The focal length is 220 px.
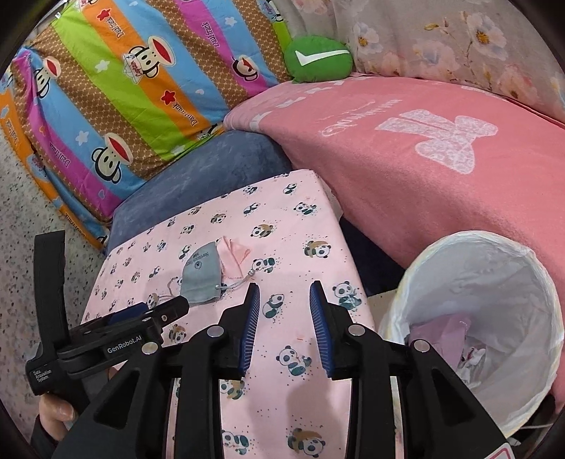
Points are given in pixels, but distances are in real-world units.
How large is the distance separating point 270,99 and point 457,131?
0.777m

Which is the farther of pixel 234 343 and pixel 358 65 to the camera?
pixel 358 65

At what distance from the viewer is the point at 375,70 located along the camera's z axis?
29.78 inches

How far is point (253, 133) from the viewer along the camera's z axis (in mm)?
745

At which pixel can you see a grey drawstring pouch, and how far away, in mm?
(201, 274), 309 mm

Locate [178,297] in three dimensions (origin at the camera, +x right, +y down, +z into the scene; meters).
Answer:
(-0.102, 0.058, 0.190)

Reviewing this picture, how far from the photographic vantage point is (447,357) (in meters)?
0.219

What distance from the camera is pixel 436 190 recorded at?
0.247 m

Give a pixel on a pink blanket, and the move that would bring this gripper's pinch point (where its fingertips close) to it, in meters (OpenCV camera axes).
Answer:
(441, 169), offset (0.225, -0.134, 0.114)

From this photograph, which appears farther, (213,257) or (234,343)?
(213,257)

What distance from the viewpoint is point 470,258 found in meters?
0.208

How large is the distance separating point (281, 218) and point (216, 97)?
0.828 metres

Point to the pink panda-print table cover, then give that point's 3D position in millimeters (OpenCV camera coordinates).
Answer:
(292, 215), at (14, -35, 345)

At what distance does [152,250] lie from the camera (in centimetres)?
42.9

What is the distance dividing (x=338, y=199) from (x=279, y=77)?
87.0 cm

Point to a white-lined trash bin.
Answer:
[476, 317]

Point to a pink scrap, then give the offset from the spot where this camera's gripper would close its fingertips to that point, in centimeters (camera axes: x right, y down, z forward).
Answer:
[233,254], offset (-7.7, -1.1, 19.7)

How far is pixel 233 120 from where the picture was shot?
0.859 meters

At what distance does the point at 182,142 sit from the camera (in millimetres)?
862

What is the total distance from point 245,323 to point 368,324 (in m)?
0.158

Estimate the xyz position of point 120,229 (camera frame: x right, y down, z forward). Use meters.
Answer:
(-0.567, -0.029, 0.607)

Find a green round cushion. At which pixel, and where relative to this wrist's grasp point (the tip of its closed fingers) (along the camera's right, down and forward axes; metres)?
[317, 58], offset (0.169, -0.925, 0.680)

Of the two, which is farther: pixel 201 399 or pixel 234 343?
pixel 234 343
